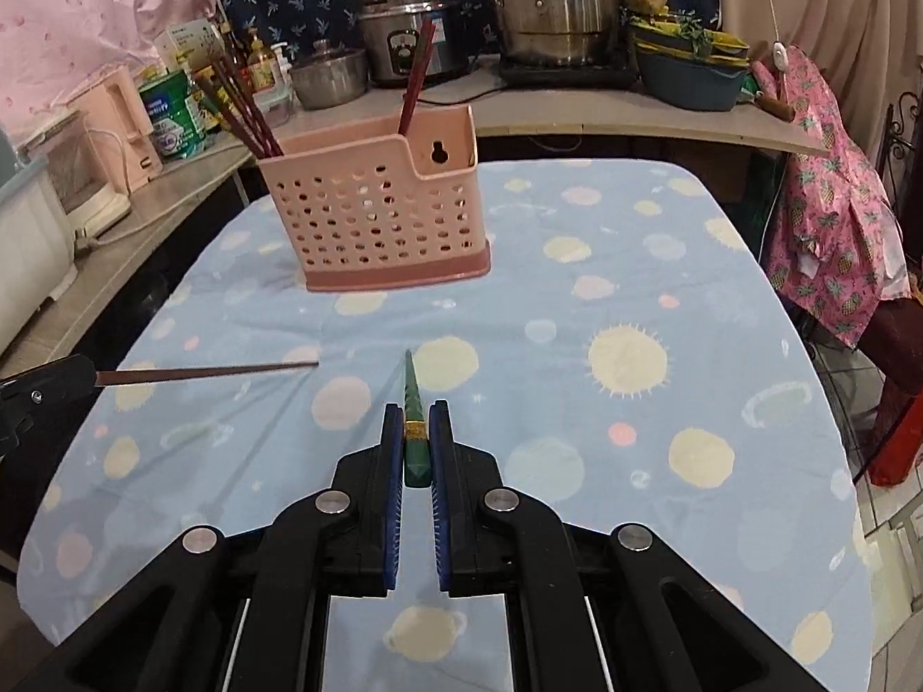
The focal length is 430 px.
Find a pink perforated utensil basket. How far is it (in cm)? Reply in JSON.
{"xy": [378, 210], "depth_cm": 35.5}
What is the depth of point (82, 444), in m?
0.323
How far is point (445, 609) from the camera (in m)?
0.193
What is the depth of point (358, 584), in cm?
6.4
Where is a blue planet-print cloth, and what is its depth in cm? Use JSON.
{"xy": [632, 373], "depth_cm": 27.9}
